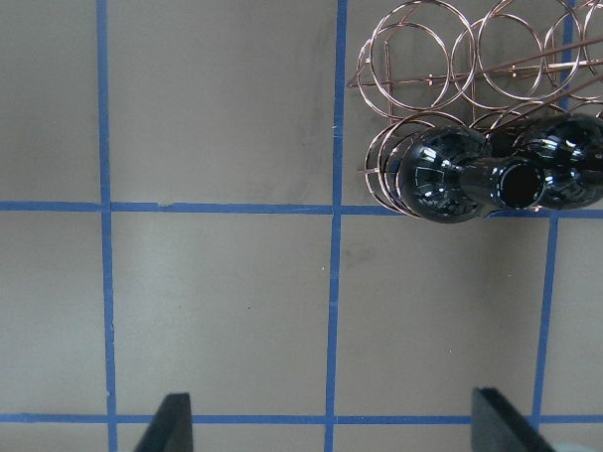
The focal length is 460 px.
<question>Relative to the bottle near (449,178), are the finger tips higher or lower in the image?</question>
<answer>lower</answer>
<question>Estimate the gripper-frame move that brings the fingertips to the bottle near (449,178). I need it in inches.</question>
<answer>right by 3.6 inches; up by 3.1 inches; forward by 6.0 inches</answer>
